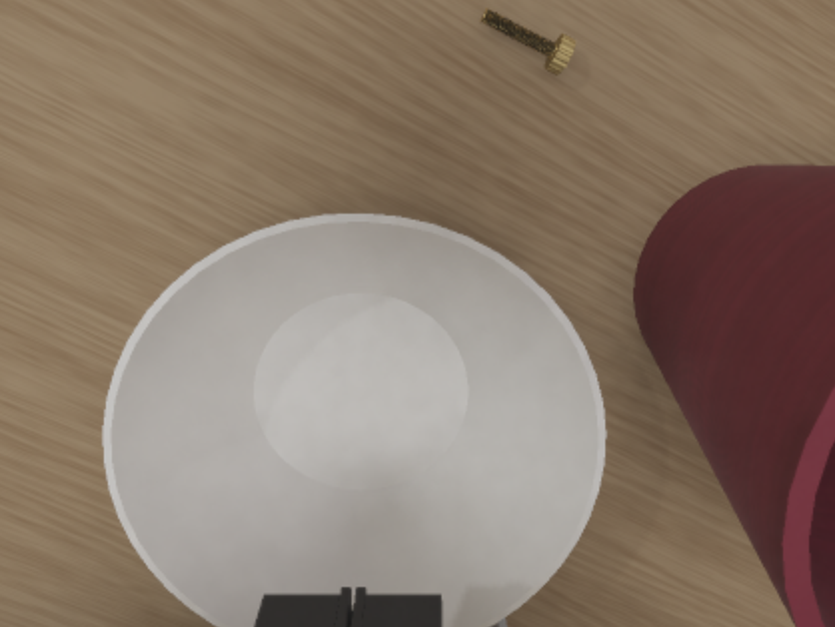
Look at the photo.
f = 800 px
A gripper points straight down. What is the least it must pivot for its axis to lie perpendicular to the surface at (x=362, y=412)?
About 0°.

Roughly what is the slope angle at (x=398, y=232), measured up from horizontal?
About 58°.

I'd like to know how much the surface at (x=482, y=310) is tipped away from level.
About 54°.

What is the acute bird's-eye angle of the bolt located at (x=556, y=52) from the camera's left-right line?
About 25°.

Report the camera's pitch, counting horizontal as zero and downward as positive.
About 72°.

